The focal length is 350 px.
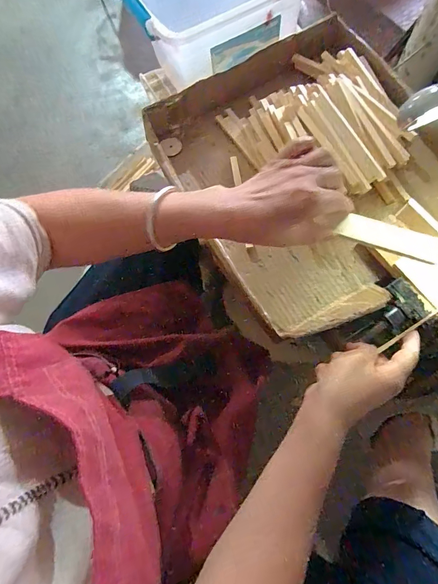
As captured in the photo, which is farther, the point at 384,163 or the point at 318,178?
the point at 384,163

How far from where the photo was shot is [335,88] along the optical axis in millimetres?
488

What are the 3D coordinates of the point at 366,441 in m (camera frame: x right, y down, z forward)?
(0.255, 0.243, 0.624)

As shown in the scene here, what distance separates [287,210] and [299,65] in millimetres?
400

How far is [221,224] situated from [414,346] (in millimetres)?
258

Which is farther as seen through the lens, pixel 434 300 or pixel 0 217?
pixel 434 300

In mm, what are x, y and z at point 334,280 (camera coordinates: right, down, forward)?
(171, -25, 508)

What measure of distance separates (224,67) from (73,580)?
62.8 cm

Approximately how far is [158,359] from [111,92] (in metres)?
1.340

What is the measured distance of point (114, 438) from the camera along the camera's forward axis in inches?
11.68

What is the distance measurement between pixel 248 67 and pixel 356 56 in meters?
0.180

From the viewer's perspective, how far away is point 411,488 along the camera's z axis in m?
0.485

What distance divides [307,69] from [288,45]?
5.2cm

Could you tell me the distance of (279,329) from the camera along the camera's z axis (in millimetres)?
451

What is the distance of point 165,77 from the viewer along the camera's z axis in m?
0.634

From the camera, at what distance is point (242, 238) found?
0.367 metres

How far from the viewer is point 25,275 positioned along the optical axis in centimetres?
34.0

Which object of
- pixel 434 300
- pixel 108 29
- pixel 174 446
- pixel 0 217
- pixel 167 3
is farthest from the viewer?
pixel 108 29

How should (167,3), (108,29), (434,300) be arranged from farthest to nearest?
(108,29), (167,3), (434,300)

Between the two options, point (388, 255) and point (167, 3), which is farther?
point (167, 3)

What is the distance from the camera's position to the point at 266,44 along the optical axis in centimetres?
53.8

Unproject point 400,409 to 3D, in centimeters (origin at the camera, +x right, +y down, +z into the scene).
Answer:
(33.0, 19.9, 65.0)

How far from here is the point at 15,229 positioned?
331mm
